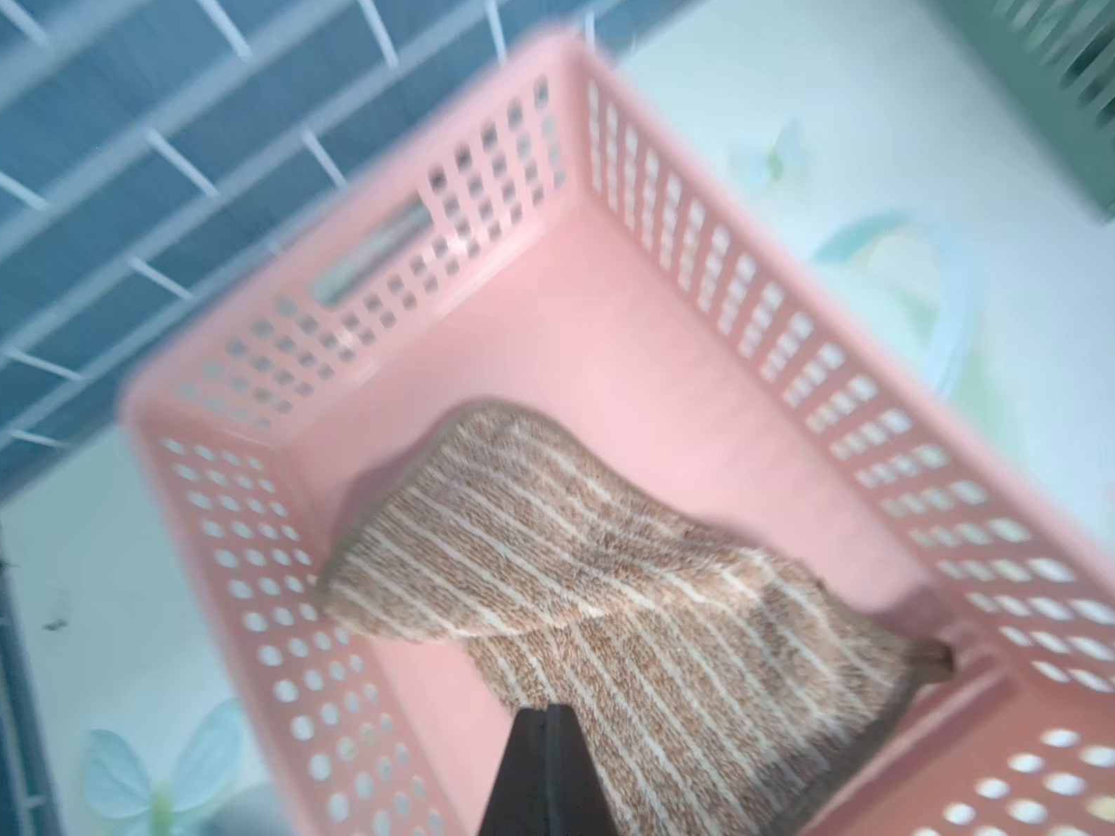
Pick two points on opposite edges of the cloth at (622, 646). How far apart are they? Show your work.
Real span ≈ 23.0 cm
Edge pixels: (377, 506), (849, 777)
Span in pixels = √((849 − 377)² + (777 − 506)²) = 544 px
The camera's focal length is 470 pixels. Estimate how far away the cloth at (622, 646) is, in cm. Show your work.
Distance from the camera = focal length × real span ÷ span in pixels = 470 × 23.0 ÷ 544 = 19.9 cm
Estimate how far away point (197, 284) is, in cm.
27.0
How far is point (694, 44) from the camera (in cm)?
26.7
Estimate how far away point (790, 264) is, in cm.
15.6
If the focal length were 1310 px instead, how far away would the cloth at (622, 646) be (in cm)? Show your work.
Distance from the camera = focal length × real span ÷ span in pixels = 1310 × 23.0 ÷ 544 = 55.4 cm
